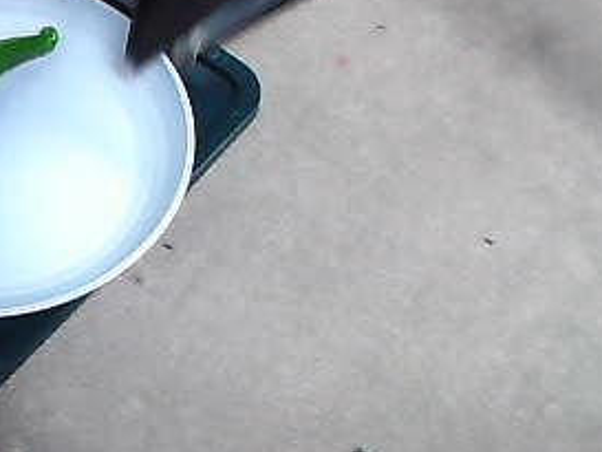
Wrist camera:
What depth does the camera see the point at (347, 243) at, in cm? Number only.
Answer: 51.7
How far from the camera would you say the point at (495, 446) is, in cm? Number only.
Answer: 47.2
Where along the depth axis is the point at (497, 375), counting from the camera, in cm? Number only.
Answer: 49.2
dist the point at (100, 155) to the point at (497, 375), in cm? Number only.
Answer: 22.7
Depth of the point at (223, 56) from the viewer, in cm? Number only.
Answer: 56.4
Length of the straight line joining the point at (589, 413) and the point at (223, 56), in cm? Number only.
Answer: 26.7
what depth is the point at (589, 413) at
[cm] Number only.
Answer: 49.1
